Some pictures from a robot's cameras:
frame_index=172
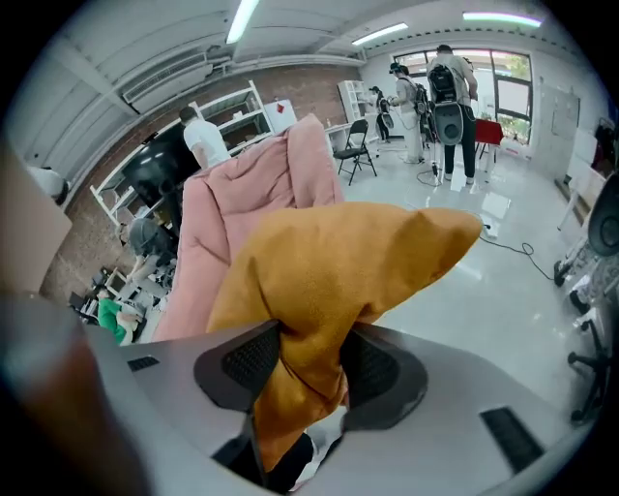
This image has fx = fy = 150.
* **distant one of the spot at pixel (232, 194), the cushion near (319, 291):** the spot at pixel (232, 194)
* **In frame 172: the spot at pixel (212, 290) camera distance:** 46.6 cm
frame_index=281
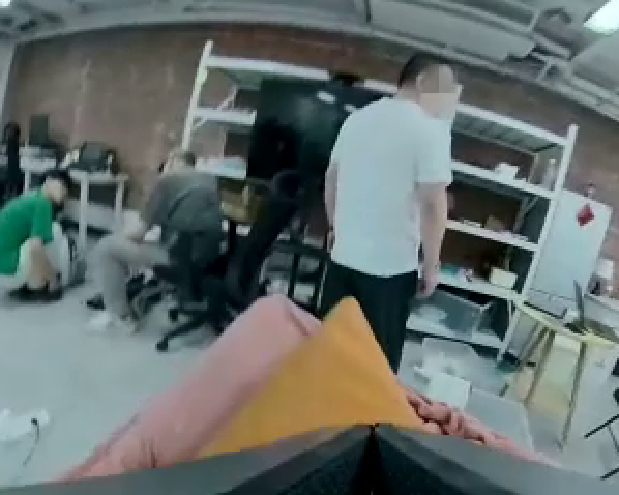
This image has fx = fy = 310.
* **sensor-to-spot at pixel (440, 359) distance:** 175.3 cm
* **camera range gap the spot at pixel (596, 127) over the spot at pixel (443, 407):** 185.7 cm
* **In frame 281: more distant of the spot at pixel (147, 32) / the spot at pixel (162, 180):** the spot at pixel (147, 32)
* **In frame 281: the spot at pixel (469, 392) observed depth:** 123.0 cm
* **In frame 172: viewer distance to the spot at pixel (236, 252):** 56.2 cm
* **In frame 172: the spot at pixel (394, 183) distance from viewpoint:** 163.4 cm
